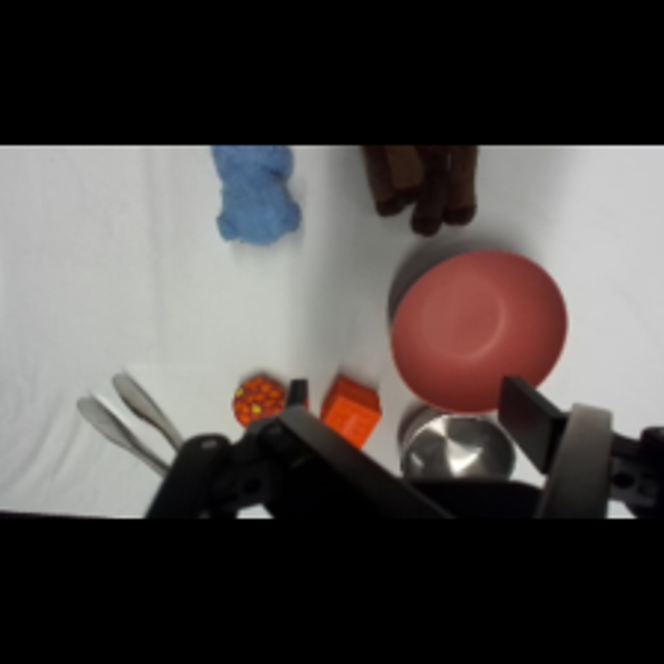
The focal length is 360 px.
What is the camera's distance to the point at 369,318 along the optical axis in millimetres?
422

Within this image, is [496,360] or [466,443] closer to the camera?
[496,360]

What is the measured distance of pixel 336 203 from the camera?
1.252 ft

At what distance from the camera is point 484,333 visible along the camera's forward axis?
0.420 m

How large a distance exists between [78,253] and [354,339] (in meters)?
0.329

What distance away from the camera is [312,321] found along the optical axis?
425 mm

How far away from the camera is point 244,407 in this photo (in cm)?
41.5

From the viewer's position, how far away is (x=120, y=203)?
15.23 inches

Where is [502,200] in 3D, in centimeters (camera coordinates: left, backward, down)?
(-17.8, -37.7, -14.4)

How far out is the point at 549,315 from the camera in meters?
0.364

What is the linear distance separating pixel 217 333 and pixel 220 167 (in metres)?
0.185

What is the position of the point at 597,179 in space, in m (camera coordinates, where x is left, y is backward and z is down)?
(-0.272, -0.369, -0.162)

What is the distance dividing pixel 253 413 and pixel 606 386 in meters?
0.433

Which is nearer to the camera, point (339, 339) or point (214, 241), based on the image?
point (214, 241)

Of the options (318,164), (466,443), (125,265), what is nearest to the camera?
(318,164)

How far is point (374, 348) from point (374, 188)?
18.0cm

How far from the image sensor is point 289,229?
0.336 meters

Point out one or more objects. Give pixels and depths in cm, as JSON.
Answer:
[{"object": "red ball", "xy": [259, 398], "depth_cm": 41.6}, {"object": "small orange-red cube", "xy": [351, 410], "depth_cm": 40.9}, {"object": "blue soft toy", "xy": [256, 194], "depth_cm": 32.3}, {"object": "steel bowl", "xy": [452, 446], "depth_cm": 47.3}, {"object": "pink bowl", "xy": [478, 330], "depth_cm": 41.9}]
